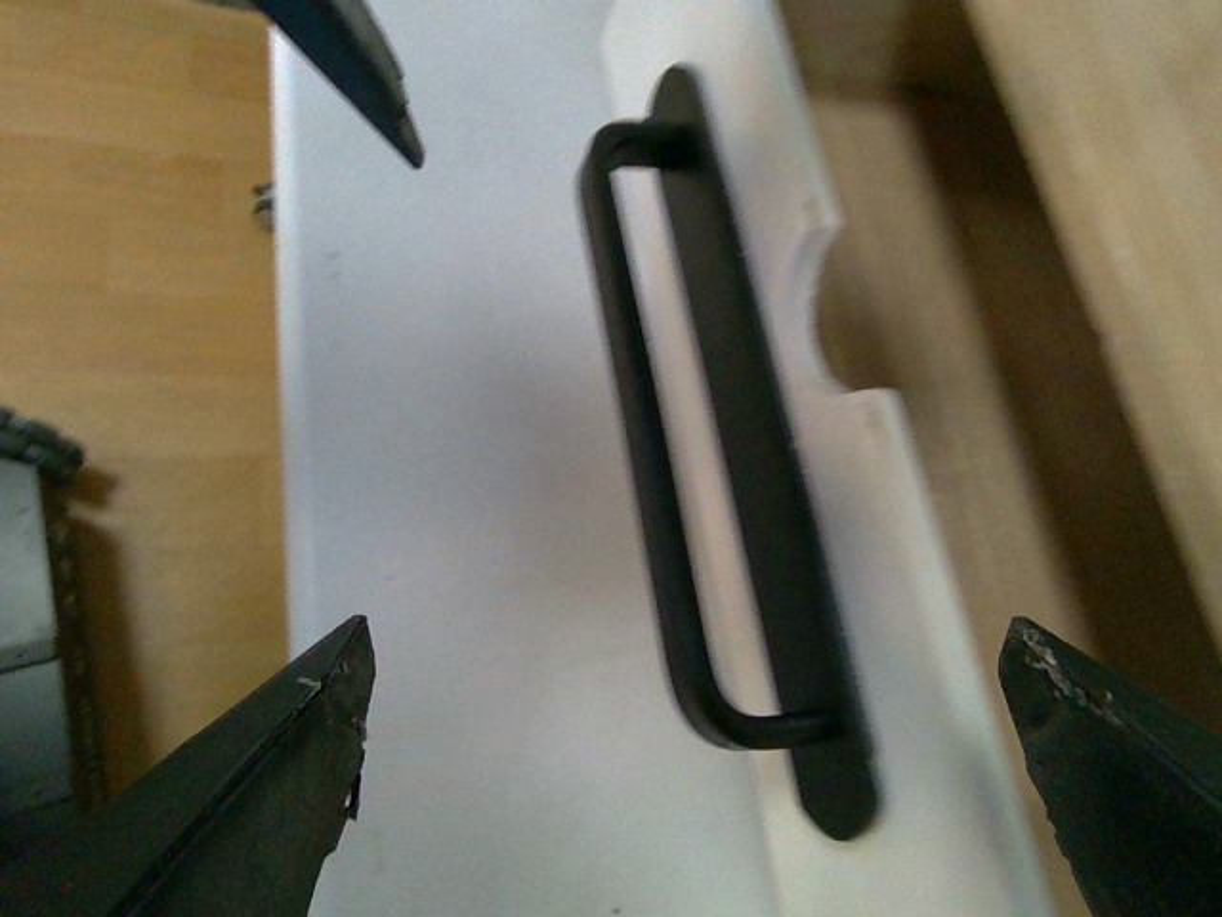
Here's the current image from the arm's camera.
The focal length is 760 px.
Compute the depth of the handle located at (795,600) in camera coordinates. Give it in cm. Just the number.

17

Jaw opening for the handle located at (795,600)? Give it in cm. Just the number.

4

